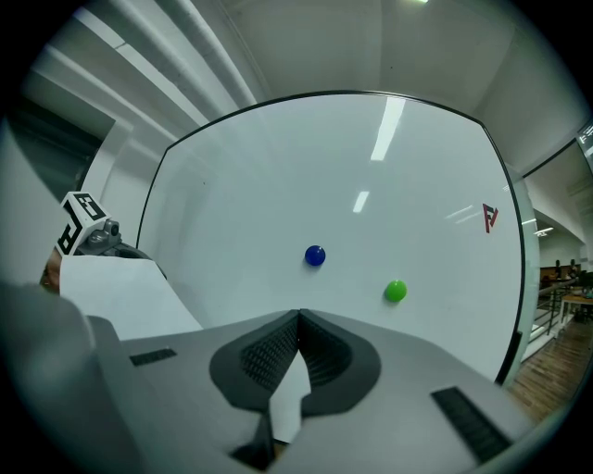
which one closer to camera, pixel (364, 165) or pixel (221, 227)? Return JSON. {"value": "pixel (364, 165)"}
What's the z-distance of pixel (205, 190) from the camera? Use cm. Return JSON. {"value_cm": 29.2}
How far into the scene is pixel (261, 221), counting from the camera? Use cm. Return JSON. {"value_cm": 23.6}
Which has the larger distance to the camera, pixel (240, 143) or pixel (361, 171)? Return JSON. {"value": "pixel (240, 143)"}
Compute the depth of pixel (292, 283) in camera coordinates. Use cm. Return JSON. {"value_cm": 20.5}
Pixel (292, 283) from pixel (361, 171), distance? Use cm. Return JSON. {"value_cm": 21.2}
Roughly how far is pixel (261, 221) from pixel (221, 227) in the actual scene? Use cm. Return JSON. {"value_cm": 9.1}
